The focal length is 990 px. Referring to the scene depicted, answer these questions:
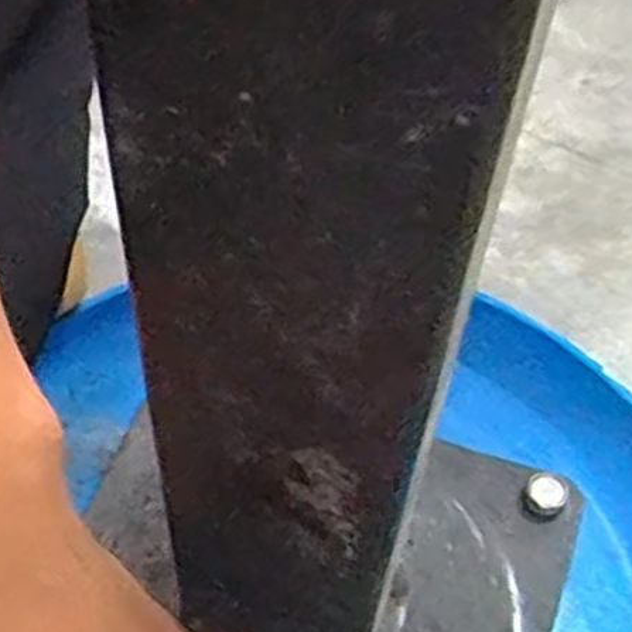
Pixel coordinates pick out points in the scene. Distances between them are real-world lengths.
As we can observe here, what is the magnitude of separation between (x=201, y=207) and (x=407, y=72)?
0.144 feet

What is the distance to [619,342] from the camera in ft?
1.443

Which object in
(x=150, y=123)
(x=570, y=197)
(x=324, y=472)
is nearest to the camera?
(x=150, y=123)

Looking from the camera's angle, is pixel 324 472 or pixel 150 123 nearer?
pixel 150 123

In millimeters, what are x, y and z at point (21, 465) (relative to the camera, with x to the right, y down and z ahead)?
(-72, 36, 235)

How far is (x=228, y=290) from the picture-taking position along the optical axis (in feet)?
0.563

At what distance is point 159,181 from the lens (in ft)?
0.517

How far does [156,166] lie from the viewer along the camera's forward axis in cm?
15.6

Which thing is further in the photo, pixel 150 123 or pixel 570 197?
pixel 570 197

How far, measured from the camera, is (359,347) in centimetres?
17.3

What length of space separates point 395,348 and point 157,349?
0.050 meters

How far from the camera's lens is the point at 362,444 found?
195 mm

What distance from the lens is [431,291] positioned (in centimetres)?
15.9

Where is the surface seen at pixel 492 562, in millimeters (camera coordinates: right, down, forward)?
(60, 83, 333)

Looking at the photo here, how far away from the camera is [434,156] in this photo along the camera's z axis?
0.452 feet

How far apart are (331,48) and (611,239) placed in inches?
14.65

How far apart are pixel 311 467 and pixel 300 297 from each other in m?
0.053

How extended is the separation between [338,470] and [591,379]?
20.2 cm

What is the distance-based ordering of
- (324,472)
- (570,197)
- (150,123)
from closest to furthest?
(150,123) → (324,472) → (570,197)

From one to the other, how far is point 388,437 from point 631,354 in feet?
0.894

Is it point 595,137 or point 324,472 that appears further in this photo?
point 595,137

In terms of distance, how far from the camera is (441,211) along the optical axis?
145 millimetres

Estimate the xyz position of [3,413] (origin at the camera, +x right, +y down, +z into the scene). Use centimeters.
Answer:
(-7.6, 2.4, 23.7)
